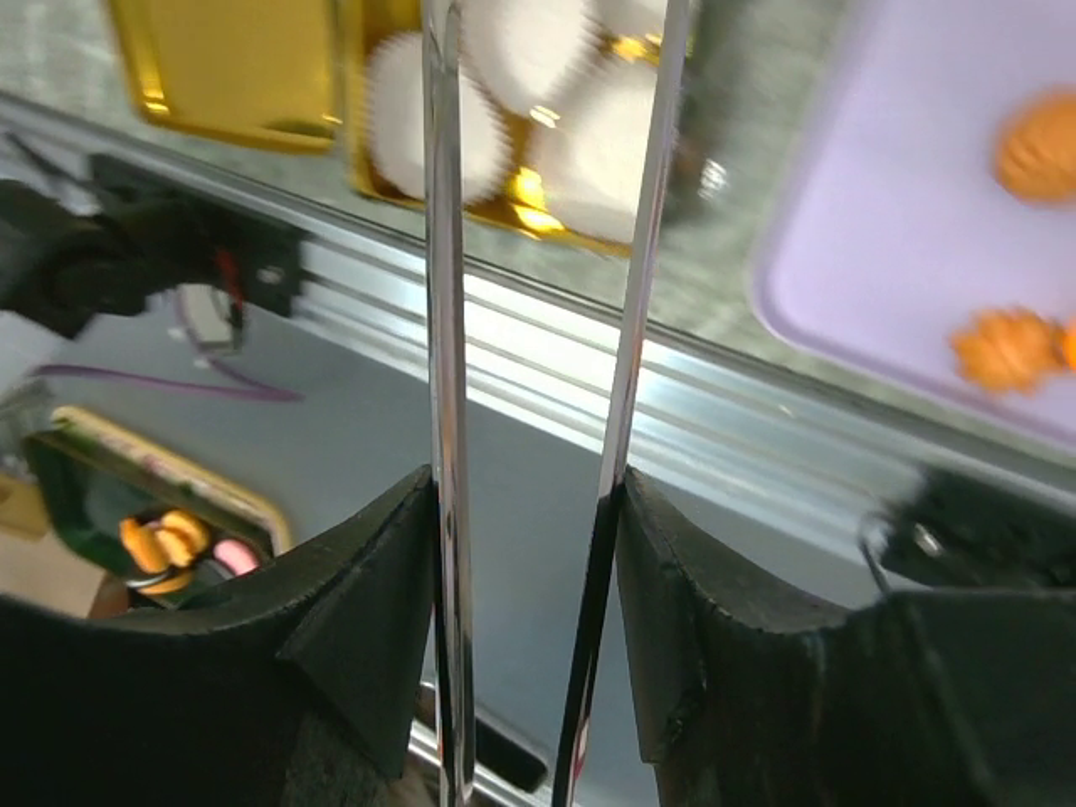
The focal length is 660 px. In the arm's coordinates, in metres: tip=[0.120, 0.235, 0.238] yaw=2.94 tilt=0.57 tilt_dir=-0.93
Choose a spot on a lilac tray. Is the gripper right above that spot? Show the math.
Lilac tray: at (898, 236)
Where the gripper would land: (743, 234)
Error right in the image ≈ 0.068 m
Error up in the image ≈ 0.007 m
Image right, in the arm's axes = (cos(yaw), sin(yaw)) = (cos(2.94), sin(2.94)) = (-0.980, 0.200)
Image up, in the arm's axes = (-sin(yaw), cos(yaw)) = (-0.200, -0.980)
Move = error right × image right + error up × image up = 0.068 × (-0.980, 0.200) + 0.007 × (-0.200, -0.980) = (-0.068, 0.007) m
Target = tip + move = (0.120, 0.235) + (-0.068, 0.007) = (0.052, 0.242) m
Distance to move = √((-0.068)² + 0.007²) = 0.068 m
Lined up (within 0.02 m)? 0.068 ≥ 0.02, so no
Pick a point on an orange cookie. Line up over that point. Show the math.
Orange cookie: at (1036, 147)
Where the gripper would land: (743, 234)
Error right in the image ≈ 0.108 m
Error up in the image ≈ 0.049 m
Image right, in the arm's axes = (cos(yaw), sin(yaw)) = (cos(2.94), sin(2.94)) = (-0.980, 0.200)
Image up, in the arm's axes = (-sin(yaw), cos(yaw)) = (-0.200, -0.980)
Move = error right × image right + error up × image up = 0.108 × (-0.980, 0.200) + 0.049 × (-0.200, -0.980) = (-0.116, -0.026) m
Target = tip + move = (0.120, 0.235) + (-0.116, -0.026) = (0.004, 0.209) m
Distance to move = √((-0.116)² + (-0.026)²) = 0.119 m
Lined up already (within 0.02 m)? 0.119 ≥ 0.02, so no
